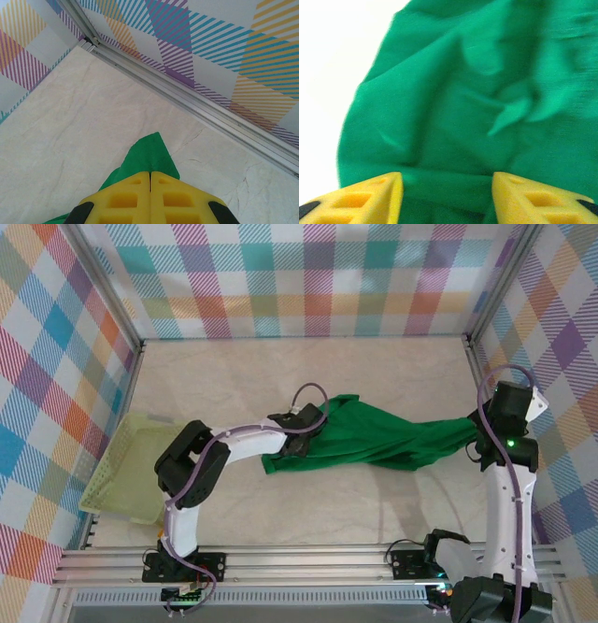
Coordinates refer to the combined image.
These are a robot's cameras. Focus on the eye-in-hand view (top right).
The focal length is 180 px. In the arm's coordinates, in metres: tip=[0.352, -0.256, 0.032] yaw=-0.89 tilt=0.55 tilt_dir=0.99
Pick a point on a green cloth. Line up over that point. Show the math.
Green cloth: at (453, 93)
Where the gripper would land: (447, 180)
Offset right in the image ≈ 0.004 m
Offset up in the image ≈ 0.044 m
Image right, in the arm's axes = (cos(yaw), sin(yaw)) = (cos(-0.89), sin(-0.89)) = (0.629, -0.777)
Image up, in the arm's axes = (-sin(yaw), cos(yaw)) = (0.777, 0.629)
Move = offset right × image right + offset up × image up = 0.004 × (0.629, -0.777) + 0.044 × (0.777, 0.629) = (0.037, 0.025) m
Goal = tip + move = (0.352, -0.256) + (0.037, 0.025) = (0.389, -0.231) m
Length of the move = √(0.037² + 0.025²) = 0.045 m
Lined up before moving (within 0.02 m)? 0.045 ≥ 0.02, so no
